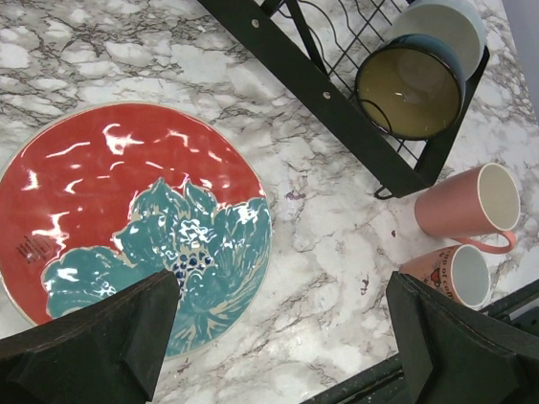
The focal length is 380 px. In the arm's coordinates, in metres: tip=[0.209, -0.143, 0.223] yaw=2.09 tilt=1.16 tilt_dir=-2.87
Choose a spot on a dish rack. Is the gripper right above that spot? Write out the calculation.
Dish rack: pixel (313, 45)
Spot straight below the gripper: (170, 302)
Gap right in the picture: about 0.093 m
Gap up in the picture: about 0.236 m
Picture right, in the arm's axes = (cos(yaw), sin(yaw)) = (cos(2.09), sin(2.09)) = (-0.496, 0.868)
Picture up, in the arm's axes = (-sin(yaw), cos(yaw)) = (-0.868, -0.496)
Move = gap right * picture right + gap up * picture up = 0.093 * (-0.496, 0.868) + 0.236 * (-0.868, -0.496) = (-0.251, -0.036) m
New position = tip + move = (0.209, -0.143) + (-0.251, -0.036) = (-0.042, -0.179) m
Distance to move = sqrt((-0.251)^2 + (-0.036)^2) = 0.254 m
Lined up (within 0.02 m)? 0.254 >= 0.02, so no
